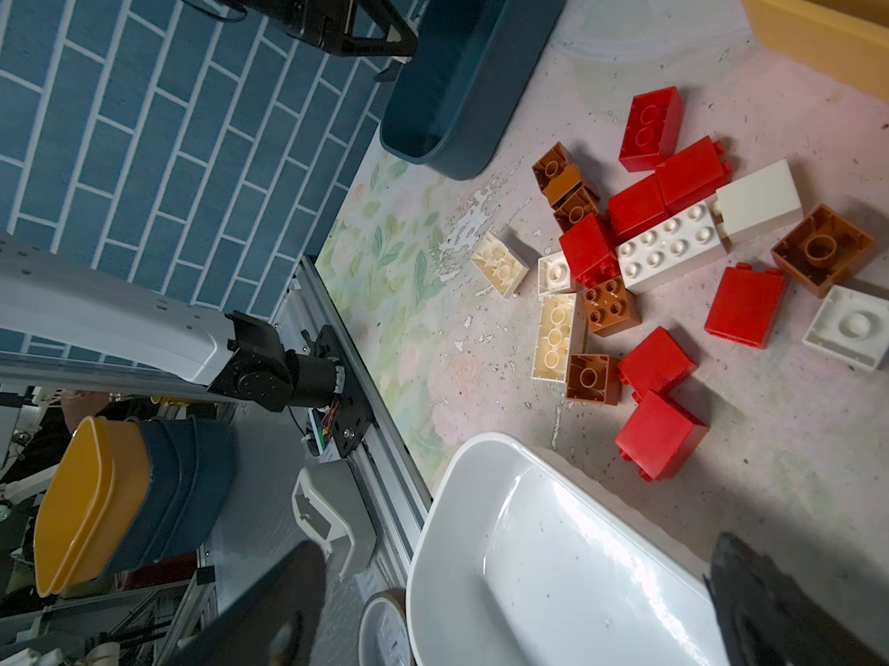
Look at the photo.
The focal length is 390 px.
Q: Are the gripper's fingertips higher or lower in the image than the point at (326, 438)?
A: Lower
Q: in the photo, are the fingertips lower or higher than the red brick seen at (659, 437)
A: Lower
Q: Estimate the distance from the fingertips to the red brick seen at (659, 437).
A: Roughly 16.1 cm
